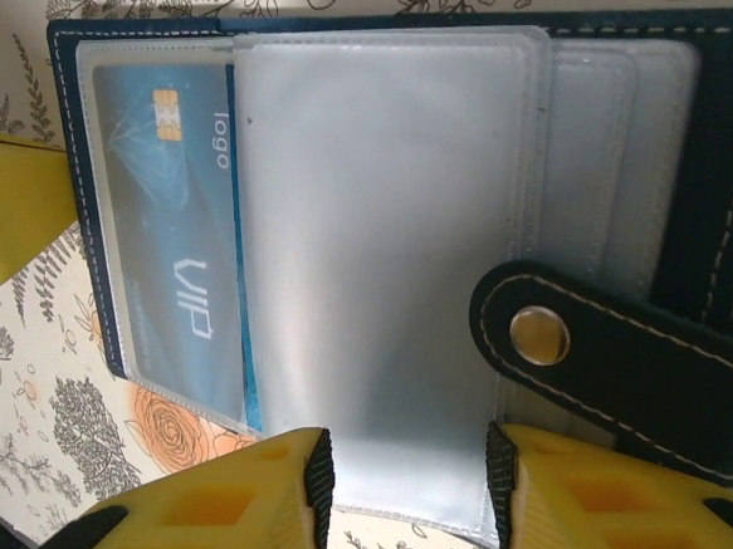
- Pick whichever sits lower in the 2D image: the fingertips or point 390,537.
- Point 390,537
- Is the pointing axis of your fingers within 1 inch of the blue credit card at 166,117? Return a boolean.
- False
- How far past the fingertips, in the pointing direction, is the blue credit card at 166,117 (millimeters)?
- 43 millimeters
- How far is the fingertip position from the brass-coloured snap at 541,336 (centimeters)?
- 3.8 centimeters
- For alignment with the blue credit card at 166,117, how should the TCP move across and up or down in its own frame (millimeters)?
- Left 54 millimeters, up 55 millimeters
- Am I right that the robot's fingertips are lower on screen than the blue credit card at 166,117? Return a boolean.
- True
